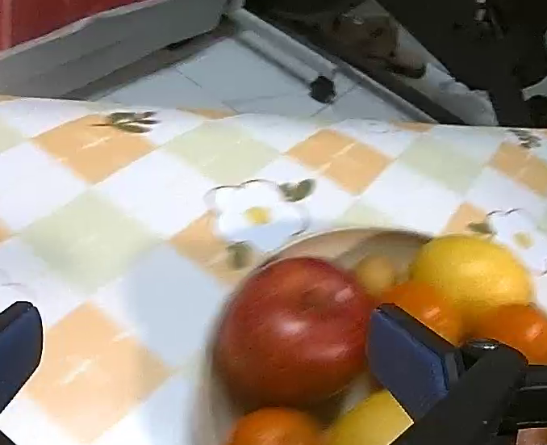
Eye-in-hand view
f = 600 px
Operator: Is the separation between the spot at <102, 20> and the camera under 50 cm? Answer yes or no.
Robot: No.
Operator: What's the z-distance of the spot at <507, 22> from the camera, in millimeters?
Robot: 1044 mm.
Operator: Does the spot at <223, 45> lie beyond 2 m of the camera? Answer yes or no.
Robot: No.
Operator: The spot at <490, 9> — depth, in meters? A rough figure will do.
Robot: 1.05 m.
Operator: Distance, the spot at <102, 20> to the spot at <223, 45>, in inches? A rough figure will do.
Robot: 16 in.
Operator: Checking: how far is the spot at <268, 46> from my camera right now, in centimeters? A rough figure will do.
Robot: 134 cm.
